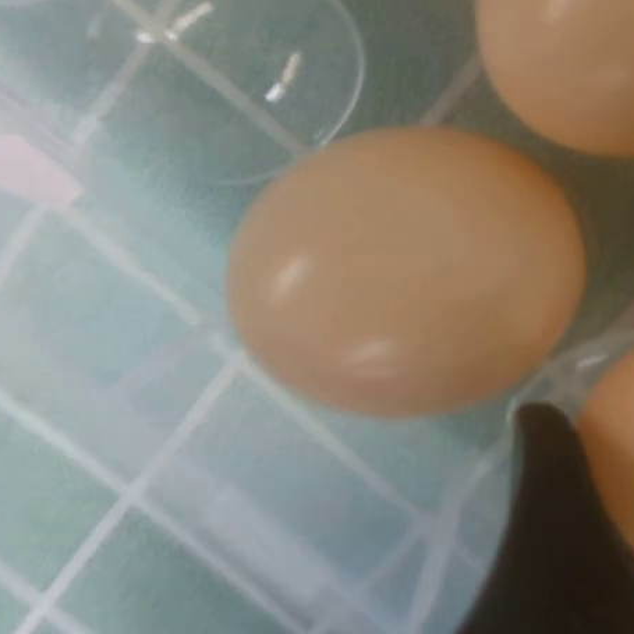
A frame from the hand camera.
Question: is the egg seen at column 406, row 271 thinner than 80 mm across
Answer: yes

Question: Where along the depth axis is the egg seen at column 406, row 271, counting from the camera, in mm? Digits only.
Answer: 107

